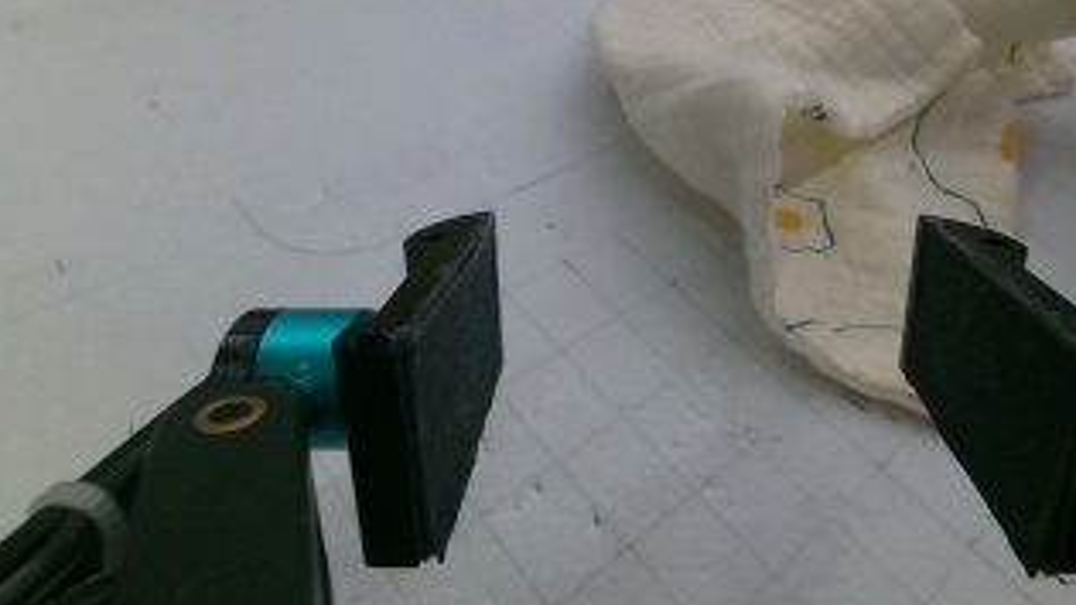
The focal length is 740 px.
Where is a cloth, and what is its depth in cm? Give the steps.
Location: (821, 73)
Edge pixels: (591, 33), (1015, 197)
Span in pixels = sqrt((1015 - 591)^2 + (197 - 33)^2) = 455 px
Real span ≈ 15.4 cm
Depth = focal length * real span / span in pixels = 740 * 15.4 / 455 = 25.0 cm
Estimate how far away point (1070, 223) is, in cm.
25.5
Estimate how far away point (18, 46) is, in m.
0.25
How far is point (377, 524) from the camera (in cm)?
7.2
